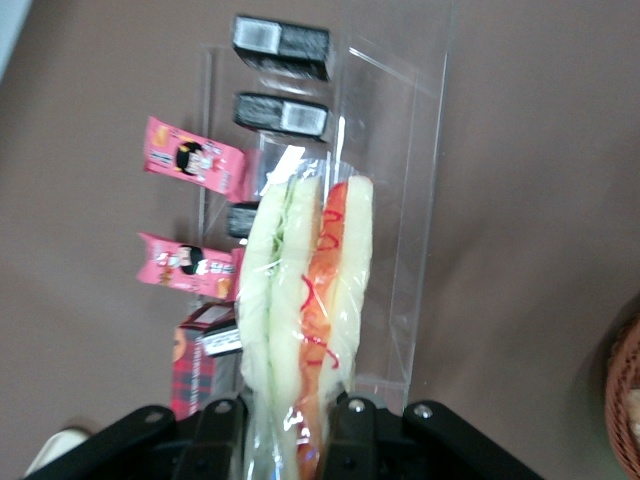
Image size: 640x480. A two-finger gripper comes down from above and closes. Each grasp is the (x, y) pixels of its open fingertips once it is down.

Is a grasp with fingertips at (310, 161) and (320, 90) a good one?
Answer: Yes

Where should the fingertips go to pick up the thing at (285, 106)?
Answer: [[284, 152], [294, 91]]

